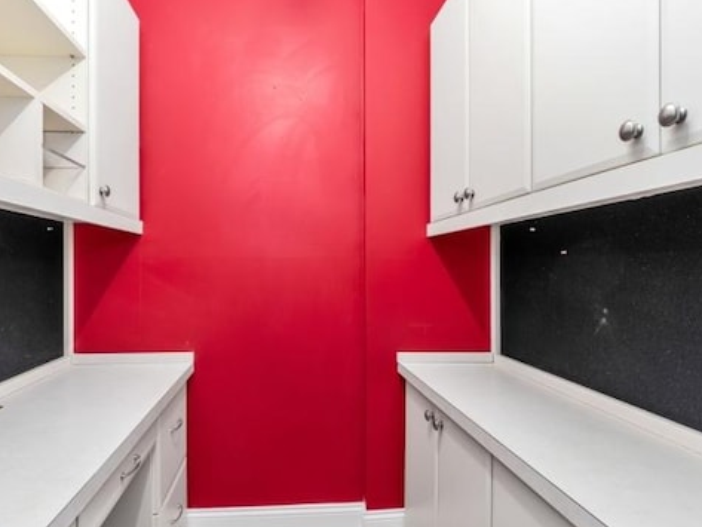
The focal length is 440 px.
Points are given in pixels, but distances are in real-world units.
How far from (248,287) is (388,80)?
44.2 inches

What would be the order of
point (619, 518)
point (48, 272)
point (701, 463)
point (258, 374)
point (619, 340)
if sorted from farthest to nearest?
point (258, 374)
point (48, 272)
point (619, 340)
point (701, 463)
point (619, 518)

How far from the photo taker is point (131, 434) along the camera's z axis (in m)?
1.07

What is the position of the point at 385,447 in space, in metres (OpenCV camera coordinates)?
(0.14, 0.83, 1.99)

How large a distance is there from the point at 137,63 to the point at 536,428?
6.52ft

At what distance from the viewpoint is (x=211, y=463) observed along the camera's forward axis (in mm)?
1916

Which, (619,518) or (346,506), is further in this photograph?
(346,506)

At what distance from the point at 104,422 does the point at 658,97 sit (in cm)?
147

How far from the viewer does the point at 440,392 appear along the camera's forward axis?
1.53 m

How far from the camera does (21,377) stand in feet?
4.64

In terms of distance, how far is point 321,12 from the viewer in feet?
6.54

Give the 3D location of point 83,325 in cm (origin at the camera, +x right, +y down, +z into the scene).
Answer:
(-118, 28, 182)

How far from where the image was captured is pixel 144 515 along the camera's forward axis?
1.33m

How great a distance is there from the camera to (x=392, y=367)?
1.98 m

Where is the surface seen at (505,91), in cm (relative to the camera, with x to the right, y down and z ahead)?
(45, -52, 137)

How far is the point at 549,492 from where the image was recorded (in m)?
0.92

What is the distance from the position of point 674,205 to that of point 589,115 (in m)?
0.40

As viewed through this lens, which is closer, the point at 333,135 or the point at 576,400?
the point at 576,400

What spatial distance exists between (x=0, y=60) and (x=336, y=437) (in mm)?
1942

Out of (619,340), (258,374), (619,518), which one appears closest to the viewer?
(619,518)

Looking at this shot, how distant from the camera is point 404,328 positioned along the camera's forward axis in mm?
2003

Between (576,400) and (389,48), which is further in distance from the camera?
(389,48)

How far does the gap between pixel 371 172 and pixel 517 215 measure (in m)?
0.82
